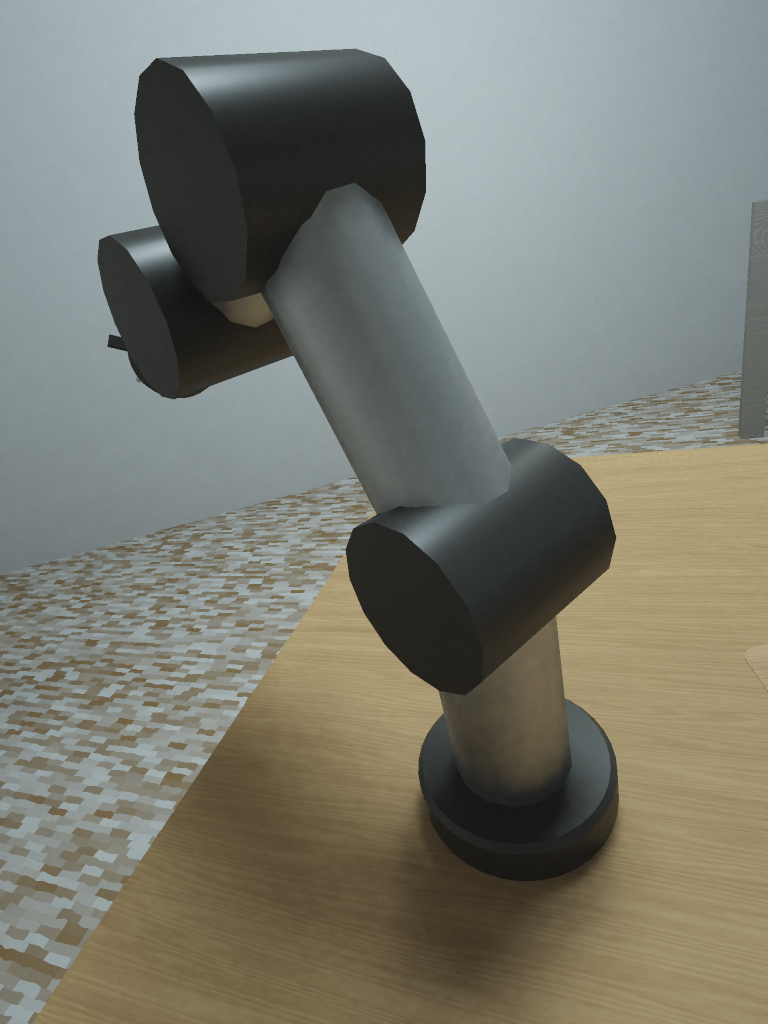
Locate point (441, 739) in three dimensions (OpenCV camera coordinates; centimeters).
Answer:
(4.3, 16.9, 42.5)

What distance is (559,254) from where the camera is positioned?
3.086 meters

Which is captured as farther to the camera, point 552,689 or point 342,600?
point 342,600

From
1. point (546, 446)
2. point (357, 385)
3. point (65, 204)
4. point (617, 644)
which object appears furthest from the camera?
point (65, 204)

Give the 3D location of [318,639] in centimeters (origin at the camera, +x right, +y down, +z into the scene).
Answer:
(-7.1, 13.8, 62.0)

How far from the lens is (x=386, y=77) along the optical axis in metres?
0.287

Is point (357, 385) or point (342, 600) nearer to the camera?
point (357, 385)

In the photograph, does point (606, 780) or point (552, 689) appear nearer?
point (552, 689)

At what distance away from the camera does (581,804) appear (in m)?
0.358

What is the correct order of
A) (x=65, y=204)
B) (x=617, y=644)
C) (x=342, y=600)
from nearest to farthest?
(x=617, y=644)
(x=342, y=600)
(x=65, y=204)

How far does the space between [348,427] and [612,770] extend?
11.10 inches

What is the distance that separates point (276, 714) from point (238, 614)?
75.74 inches

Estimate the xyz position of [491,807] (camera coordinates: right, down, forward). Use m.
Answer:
(0.069, 0.190, 0.369)

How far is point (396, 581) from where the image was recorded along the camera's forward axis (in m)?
0.295

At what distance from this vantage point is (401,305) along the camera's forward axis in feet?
0.923

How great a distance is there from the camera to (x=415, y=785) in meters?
0.436

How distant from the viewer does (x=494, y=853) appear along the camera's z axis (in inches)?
13.74

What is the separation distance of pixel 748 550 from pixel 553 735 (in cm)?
38.0

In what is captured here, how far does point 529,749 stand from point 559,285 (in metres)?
3.256

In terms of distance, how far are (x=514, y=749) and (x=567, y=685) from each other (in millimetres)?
166

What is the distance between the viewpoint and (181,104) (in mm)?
248

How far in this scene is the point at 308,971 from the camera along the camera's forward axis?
0.341 meters

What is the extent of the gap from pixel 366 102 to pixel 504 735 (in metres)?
0.343
